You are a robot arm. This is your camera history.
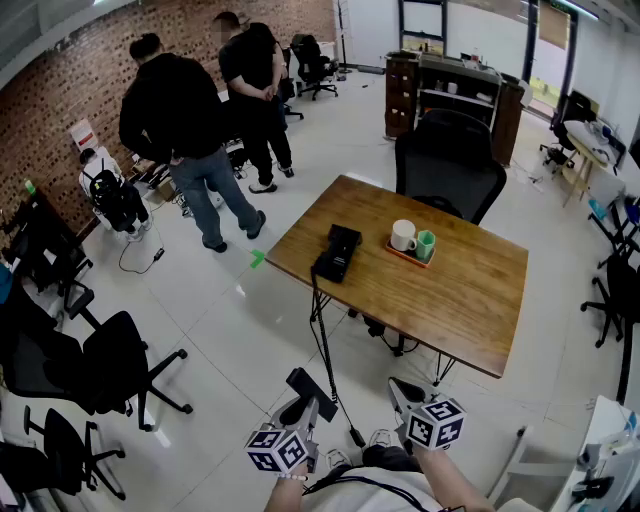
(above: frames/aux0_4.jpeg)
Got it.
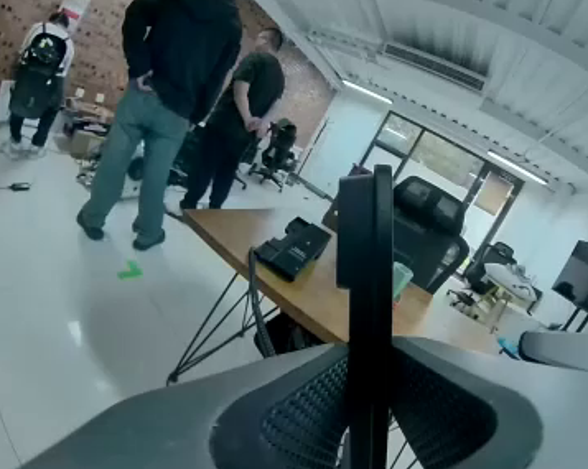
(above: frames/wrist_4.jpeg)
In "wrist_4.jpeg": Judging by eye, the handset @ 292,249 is 0.61 meters from the camera.
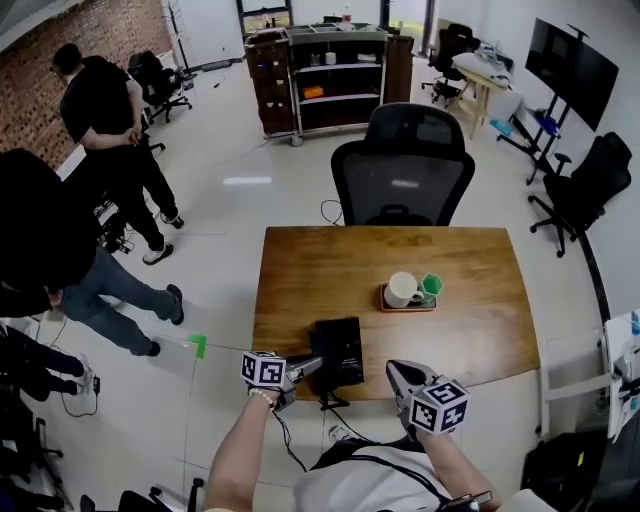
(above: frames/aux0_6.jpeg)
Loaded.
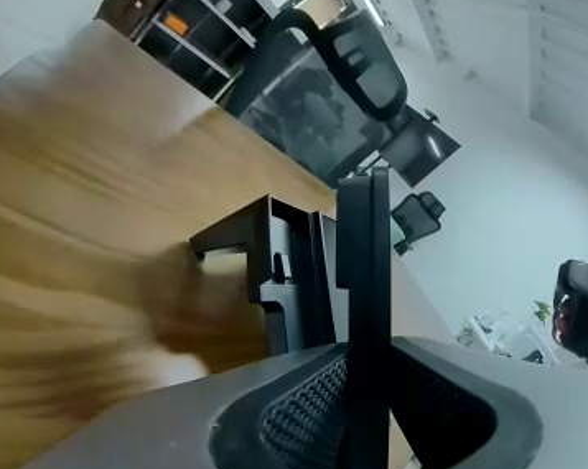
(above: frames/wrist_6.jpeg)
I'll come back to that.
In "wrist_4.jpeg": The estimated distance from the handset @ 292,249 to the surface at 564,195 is 4.81 meters.
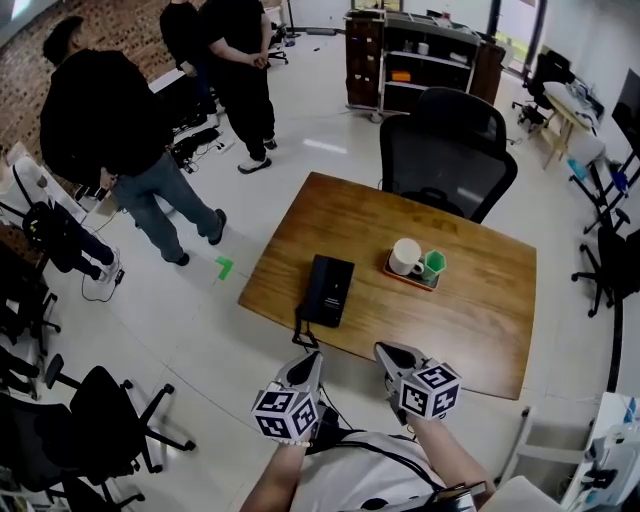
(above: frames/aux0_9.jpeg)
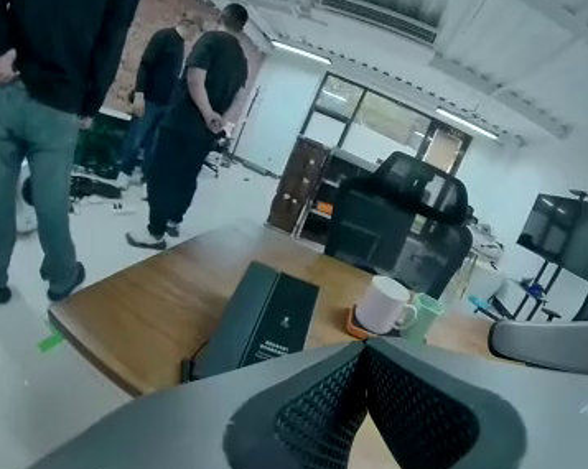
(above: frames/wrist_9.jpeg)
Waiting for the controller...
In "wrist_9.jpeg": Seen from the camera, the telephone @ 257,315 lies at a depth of 0.34 meters.
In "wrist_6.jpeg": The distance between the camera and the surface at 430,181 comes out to 2.31 meters.
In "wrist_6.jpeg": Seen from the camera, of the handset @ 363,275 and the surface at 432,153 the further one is the surface at 432,153.
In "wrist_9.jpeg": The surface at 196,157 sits 1.48 meters from the camera.
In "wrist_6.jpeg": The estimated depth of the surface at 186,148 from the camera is 0.29 meters.
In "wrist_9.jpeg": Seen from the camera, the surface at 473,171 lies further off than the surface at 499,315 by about 1.17 meters.
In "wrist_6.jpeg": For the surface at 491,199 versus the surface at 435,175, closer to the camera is the surface at 491,199.
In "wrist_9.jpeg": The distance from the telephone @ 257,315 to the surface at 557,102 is 3.66 meters.
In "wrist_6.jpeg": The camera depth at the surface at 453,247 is 2.00 meters.
